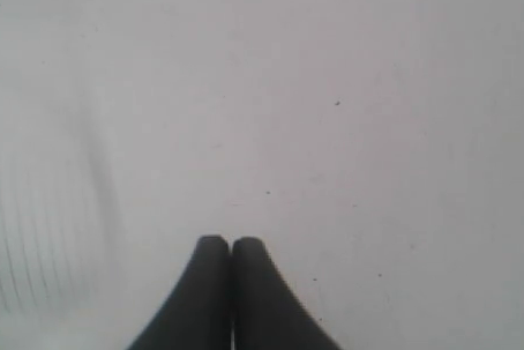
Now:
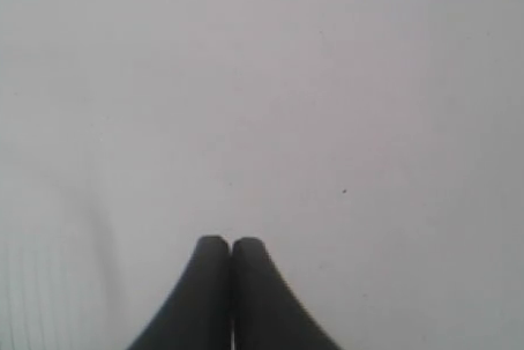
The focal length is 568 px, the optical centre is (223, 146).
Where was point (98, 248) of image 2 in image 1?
[92, 165]
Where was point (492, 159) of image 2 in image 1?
[488, 76]
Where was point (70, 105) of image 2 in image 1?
[60, 19]
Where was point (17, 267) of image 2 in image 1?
[11, 183]
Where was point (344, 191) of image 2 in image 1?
[339, 108]
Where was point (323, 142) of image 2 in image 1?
[319, 59]
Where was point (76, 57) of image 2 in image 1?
out of view
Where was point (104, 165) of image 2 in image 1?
[96, 82]
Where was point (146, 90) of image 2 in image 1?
[137, 3]
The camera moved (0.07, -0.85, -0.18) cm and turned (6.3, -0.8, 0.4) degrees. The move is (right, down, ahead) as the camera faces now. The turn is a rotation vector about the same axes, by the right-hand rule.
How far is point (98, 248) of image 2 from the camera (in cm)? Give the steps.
Match in image 1: (92, 165)
Lens distortion: small
Without the rotation = (92, 165) rotated by (-6.3, 0.8, -0.4) degrees = (99, 229)
Disparity in y = 229 - 248 = -19 px
Pixels from centre = 229 - 146 = 83 px
Depth = (focal length × move down - pixels from centre × move ahead) / disparity = (568 × (-0.85) - 83 × (-0.18)) / (-19) = (-482.8 - (-14.94)) / (-19) = -467.86 / (-19) = 24.6 cm
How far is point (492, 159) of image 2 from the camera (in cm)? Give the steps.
Match in image 1: (488, 76)
Lens distortion: small
Without the rotation = (488, 76) rotated by (-6.3, 0.8, -0.4) degrees = (495, 137)
Disparity in y = 137 - 159 = -22 px
Pixels from centre = 137 - 146 = -9 px
Depth = (focal length × move down - pixels from centre × move ahead) / disparity = (568 × (-0.85) - (-9) × (-0.18)) / (-22) = (-482.8 - 1.62) / (-22) = -484.42 / (-22) = 22.0 cm
